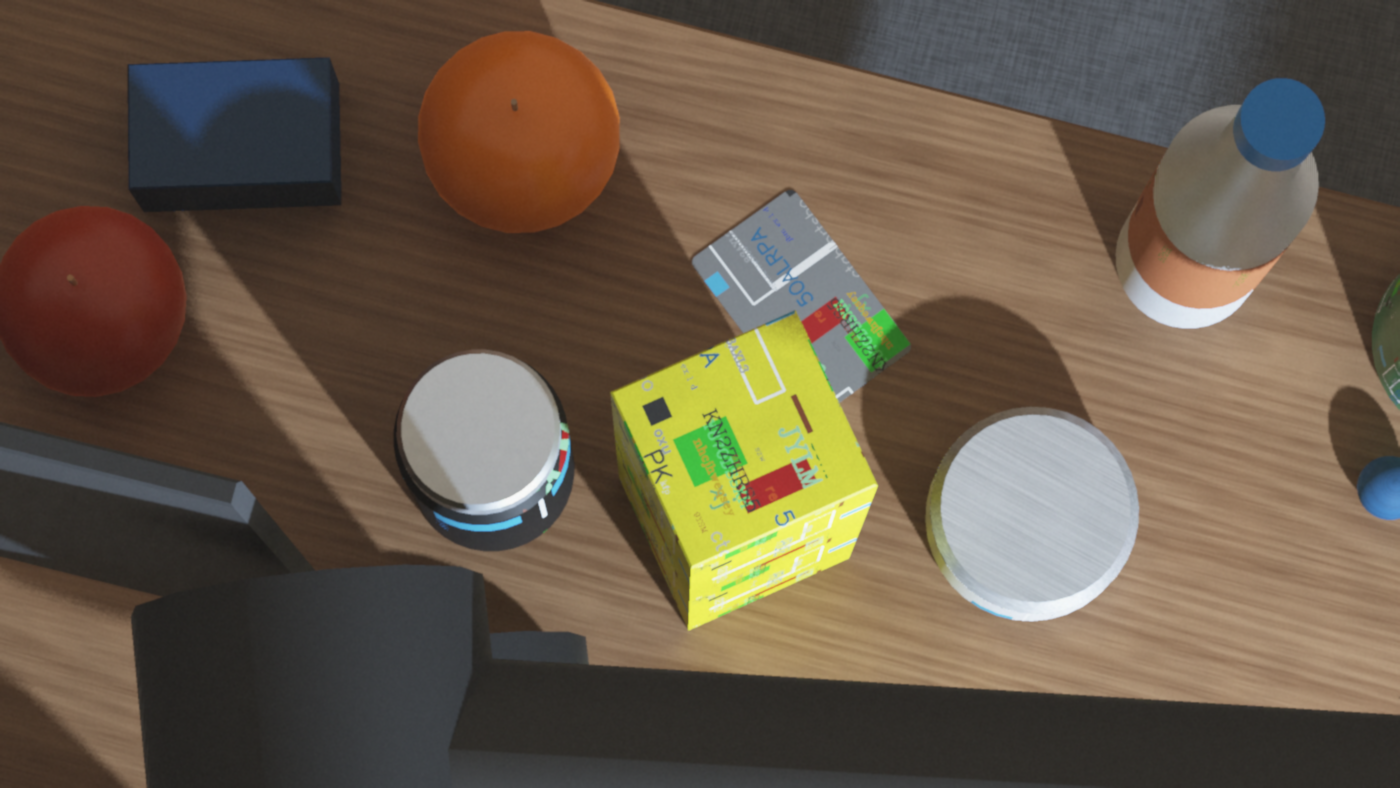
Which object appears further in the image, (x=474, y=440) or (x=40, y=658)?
(x=40, y=658)

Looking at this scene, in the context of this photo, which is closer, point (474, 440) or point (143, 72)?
point (474, 440)

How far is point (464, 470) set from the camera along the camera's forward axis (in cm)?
131.4

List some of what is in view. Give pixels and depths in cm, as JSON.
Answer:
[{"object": "jar", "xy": [485, 450], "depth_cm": 131.6}, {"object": "can", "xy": [1031, 513], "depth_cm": 138.7}]

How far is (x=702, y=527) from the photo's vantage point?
1.215m

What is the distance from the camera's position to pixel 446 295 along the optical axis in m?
1.437

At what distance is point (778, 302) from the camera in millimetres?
1437

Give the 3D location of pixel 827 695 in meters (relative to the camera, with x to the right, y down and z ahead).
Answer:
(0.039, 0.092, 1.040)

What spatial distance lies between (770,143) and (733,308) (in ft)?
0.240

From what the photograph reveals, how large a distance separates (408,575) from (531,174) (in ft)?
1.309

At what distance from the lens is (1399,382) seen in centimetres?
140.1

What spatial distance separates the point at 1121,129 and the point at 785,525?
0.910 metres

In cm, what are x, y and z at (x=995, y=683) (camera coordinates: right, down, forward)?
(12.2, 11.9, 141.0)

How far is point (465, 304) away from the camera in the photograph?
1436mm

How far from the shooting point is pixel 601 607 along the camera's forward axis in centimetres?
141.4

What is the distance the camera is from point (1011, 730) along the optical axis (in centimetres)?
103.7

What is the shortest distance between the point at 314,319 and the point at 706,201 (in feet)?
0.565

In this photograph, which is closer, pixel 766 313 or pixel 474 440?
pixel 474 440
